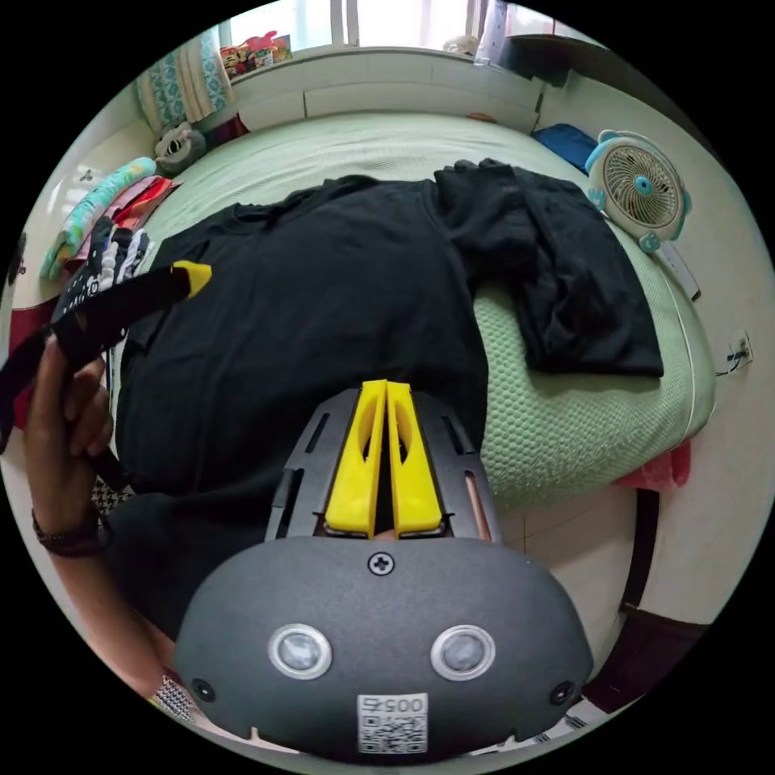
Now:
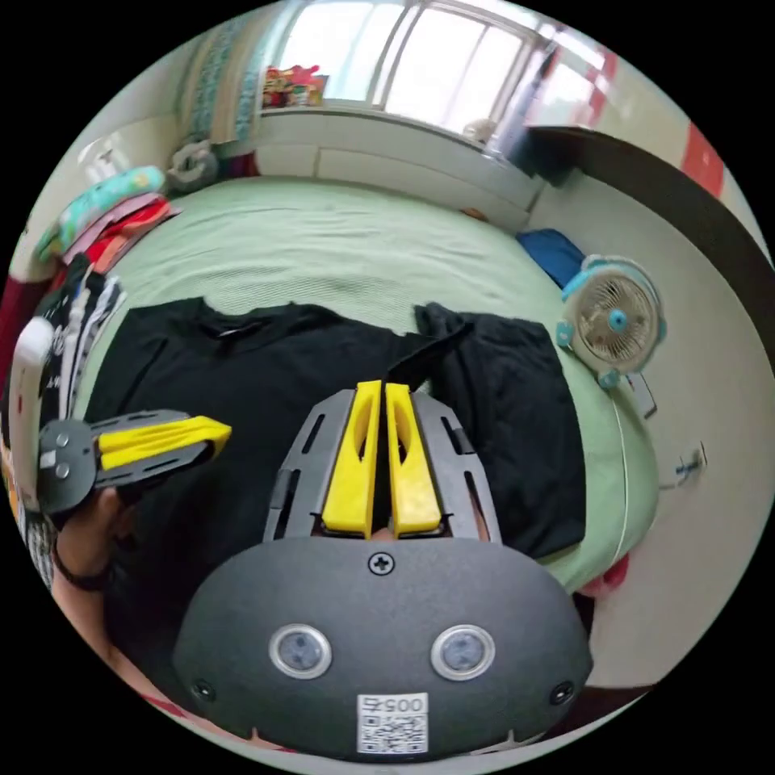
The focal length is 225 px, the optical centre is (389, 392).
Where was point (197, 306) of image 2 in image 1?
[234, 209]
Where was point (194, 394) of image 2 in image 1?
[246, 259]
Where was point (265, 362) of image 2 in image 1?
[314, 219]
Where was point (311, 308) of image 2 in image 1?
[348, 178]
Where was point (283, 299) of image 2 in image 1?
[318, 181]
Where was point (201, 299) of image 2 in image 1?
[237, 204]
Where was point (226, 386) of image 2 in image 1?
[278, 243]
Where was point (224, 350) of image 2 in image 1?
[269, 225]
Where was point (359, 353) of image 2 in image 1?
[405, 197]
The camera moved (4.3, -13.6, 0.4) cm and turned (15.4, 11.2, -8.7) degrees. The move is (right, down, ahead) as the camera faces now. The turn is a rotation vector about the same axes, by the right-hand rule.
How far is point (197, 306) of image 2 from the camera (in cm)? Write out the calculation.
Match in image 1: (234, 209)
Lens distortion: too large to triangulate
Depth ≈ 27.0 cm
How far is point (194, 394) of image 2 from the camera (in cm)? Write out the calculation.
Match in image 1: (246, 259)
Lens distortion: too large to triangulate
Depth ≈ 22.0 cm
